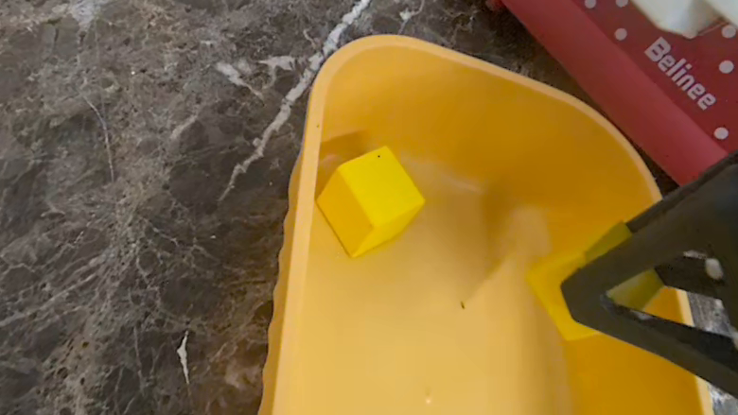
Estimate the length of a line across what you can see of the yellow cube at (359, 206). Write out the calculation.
True span ≈ 4.0 cm
Edges: (330, 225), (409, 175)
Span in pixels = √((409 - 330)² + (225 - 175)²) = 93 px
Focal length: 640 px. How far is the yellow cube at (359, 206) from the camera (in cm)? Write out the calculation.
Depth = focal length × true span / span in pixels = 640 × 4.0 / 93 = 27.5 cm
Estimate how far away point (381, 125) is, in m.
0.305
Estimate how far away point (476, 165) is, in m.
0.322
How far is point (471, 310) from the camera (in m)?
0.294
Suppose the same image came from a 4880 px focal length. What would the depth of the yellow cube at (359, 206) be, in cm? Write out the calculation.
Depth = focal length × true span / span in pixels = 4880 × 4.0 / 93 = 209.9 cm
